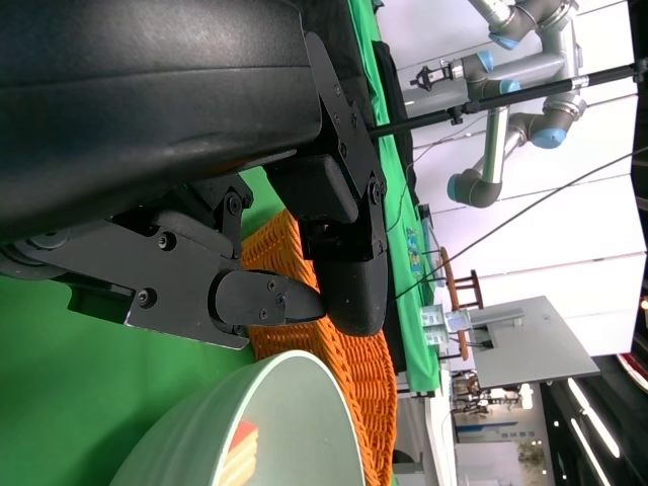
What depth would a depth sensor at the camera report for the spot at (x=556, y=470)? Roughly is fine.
I'd estimate 4.8 metres.
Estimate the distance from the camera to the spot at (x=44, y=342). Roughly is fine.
Roughly 0.2 metres.
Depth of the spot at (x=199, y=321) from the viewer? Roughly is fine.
About 0.1 metres from the camera.
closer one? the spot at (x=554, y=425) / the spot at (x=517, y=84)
The nearer one is the spot at (x=517, y=84).
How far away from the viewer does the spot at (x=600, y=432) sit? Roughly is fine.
I'd say 4.6 metres.
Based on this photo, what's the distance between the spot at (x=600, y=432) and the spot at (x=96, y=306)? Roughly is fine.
roughly 6.0 metres
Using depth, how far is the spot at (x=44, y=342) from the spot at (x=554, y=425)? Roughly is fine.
approx 5.8 metres
